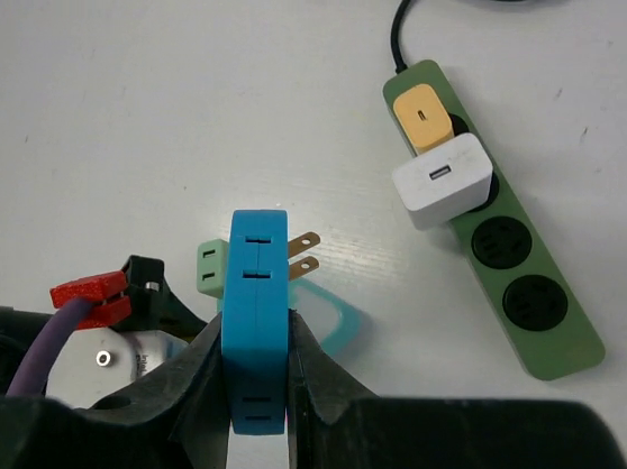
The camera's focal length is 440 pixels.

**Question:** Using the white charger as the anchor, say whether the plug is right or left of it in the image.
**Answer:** left

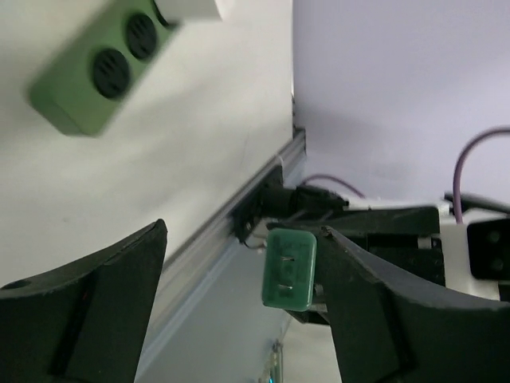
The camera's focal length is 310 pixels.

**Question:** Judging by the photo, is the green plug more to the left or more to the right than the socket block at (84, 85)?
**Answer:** right

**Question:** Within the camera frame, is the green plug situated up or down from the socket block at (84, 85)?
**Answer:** down

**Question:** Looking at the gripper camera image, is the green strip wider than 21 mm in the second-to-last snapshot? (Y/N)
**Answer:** Y

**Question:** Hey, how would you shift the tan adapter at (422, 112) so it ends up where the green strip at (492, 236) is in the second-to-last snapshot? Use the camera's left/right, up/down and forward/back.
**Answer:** 51 mm right, 80 mm down, 12 mm forward

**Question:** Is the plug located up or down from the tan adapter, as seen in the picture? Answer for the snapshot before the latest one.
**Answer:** down

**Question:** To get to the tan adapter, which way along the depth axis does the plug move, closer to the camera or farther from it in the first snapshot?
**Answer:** farther

